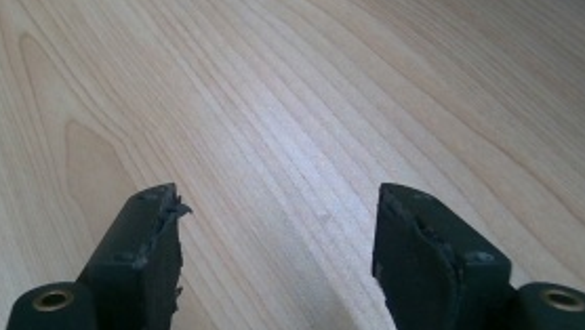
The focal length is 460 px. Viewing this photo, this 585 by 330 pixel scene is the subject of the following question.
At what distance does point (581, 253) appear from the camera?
0.152 m

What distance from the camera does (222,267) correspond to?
0.152m

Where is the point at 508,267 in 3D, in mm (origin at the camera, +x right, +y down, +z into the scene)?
(33, 16, 73)

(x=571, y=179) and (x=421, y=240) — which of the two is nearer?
(x=421, y=240)

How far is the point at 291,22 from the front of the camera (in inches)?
7.87

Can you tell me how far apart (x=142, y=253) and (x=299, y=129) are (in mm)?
112

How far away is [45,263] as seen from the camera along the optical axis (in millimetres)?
154

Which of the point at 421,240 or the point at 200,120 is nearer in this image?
the point at 421,240

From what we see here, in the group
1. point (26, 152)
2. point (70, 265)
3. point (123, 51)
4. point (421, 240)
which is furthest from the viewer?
point (123, 51)

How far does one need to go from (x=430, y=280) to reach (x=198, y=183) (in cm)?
10.5

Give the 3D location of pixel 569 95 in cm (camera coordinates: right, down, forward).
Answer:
(9.9, -2.5, 17.8)

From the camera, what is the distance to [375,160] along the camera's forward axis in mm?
169

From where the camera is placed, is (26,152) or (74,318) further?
(26,152)

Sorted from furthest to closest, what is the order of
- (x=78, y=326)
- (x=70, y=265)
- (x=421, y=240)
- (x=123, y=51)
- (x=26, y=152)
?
1. (x=123, y=51)
2. (x=26, y=152)
3. (x=70, y=265)
4. (x=421, y=240)
5. (x=78, y=326)

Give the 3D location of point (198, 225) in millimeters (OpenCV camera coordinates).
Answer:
(-33, 22, 159)

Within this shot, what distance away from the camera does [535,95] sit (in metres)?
0.178

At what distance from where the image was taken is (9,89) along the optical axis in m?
0.190

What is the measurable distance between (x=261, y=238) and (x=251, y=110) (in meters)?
0.053

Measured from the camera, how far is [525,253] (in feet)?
0.499

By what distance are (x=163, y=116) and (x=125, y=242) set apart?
11.4cm

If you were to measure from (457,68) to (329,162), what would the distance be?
63 millimetres

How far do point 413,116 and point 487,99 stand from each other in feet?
0.090

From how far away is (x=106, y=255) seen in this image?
2.75 inches
